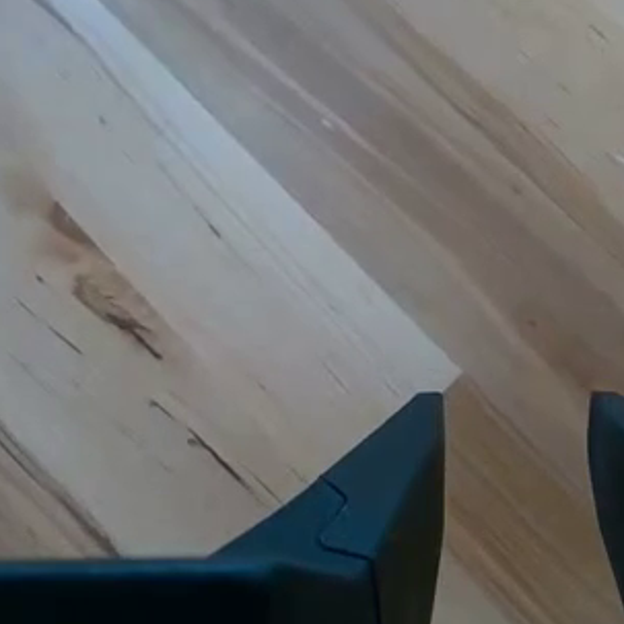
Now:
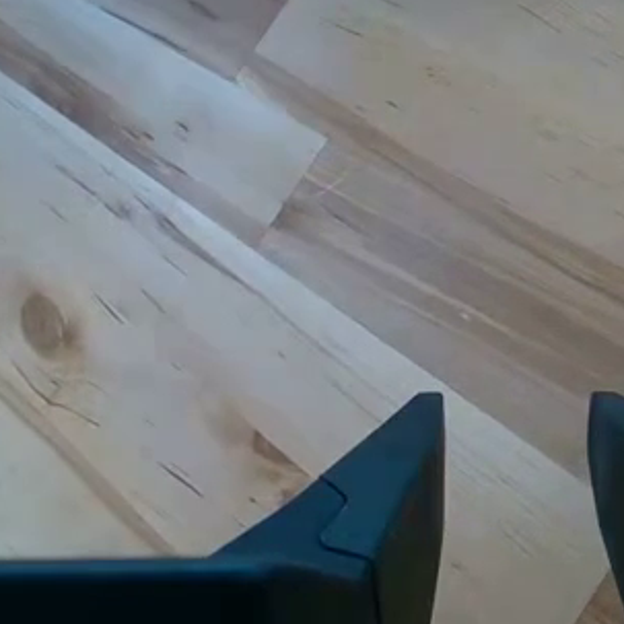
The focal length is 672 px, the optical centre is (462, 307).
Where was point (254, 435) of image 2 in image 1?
[53, 207]
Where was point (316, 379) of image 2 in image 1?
[138, 157]
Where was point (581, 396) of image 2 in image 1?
[432, 234]
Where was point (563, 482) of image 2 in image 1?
[399, 324]
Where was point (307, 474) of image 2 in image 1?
[112, 263]
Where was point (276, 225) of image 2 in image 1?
out of view
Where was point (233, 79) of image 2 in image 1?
out of view
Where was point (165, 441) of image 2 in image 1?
out of view
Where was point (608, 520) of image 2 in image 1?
on the gripper
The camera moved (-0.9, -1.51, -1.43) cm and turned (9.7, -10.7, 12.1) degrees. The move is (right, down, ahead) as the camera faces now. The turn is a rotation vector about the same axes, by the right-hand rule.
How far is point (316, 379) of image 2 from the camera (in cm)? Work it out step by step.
Match in image 1: (138, 157)
Lens distortion: small
With the camera's turn undone = (138, 157) rotated by (-9.7, 10.7, -12.1) degrees = (274, 331)
Disparity in y = 331 − 379 = -48 px
Pixels from centre = 331 − 307 = 24 px
Depth = (focal length × move down − pixels from centre × move ahead) ÷ disparity = (672 × (-1.51) − 24 × (-1.43)) ÷ (-48) = (-1014.72 − (-34.32)) ÷ (-48) = -980.4 ÷ (-48) = 20.4 cm
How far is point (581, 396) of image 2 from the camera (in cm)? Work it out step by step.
Match in image 1: (432, 234)
Lens distortion: small
With the camera's turn undone = (432, 234) rotated by (-9.7, 10.7, -12.1) degrees = (555, 342)
Disparity in y = 342 − 396 = -54 px
Pixels from centre = 342 − 307 = 35 px
Depth = (focal length × move down − pixels from centre × move ahead) ÷ disparity = (672 × (-1.51) − 35 × (-1.43)) ÷ (-54) = (-1014.72 − (-50.05)) ÷ (-54) = -964.67 ÷ (-54) = 17.9 cm
